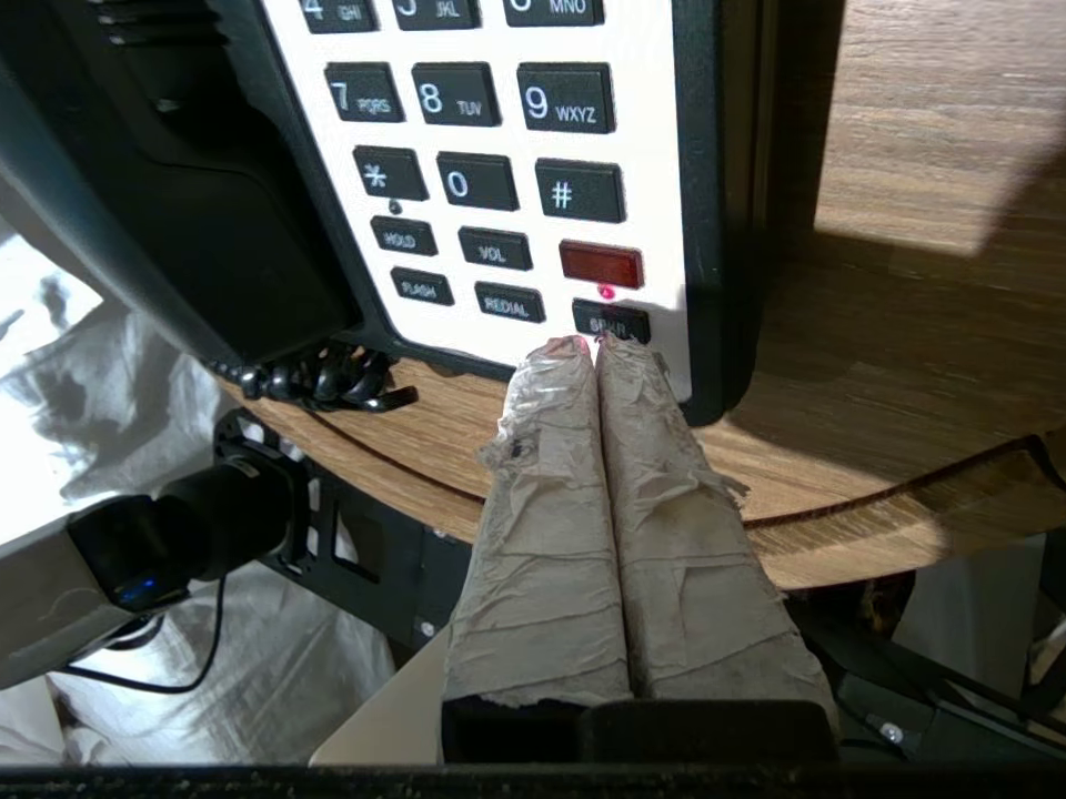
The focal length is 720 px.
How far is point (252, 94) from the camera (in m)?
0.14
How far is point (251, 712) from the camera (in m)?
0.88
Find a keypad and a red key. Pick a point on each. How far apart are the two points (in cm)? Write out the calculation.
Keypad: pixel (482, 178), depth: about 12.4 cm
Red key: pixel (602, 264), depth: about 12.5 cm
Offset in the image plane: about 2.6 cm
Depth offset = 12.5 - 12.4 = 0.1 cm
Distance = sqrt(offset in the image plane^2 + depth offset^2) = sqrt(2.6^2 + 0.1^2) = 2.6 cm
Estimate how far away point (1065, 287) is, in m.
0.11
